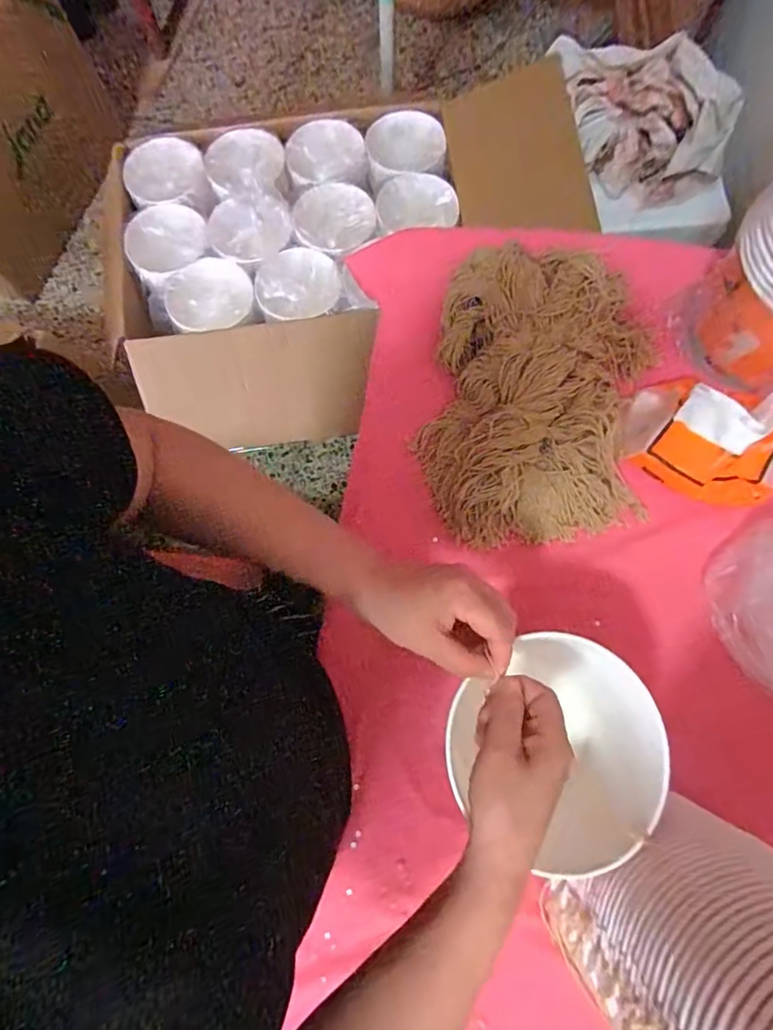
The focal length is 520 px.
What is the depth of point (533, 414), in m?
0.50
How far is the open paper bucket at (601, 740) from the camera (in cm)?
44.7
